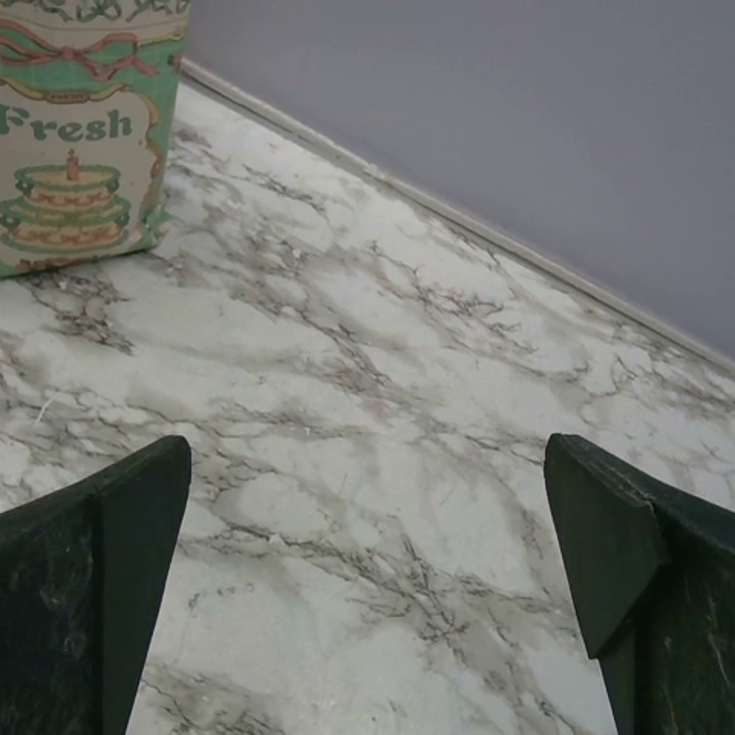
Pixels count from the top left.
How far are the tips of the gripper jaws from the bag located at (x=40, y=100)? 353 mm
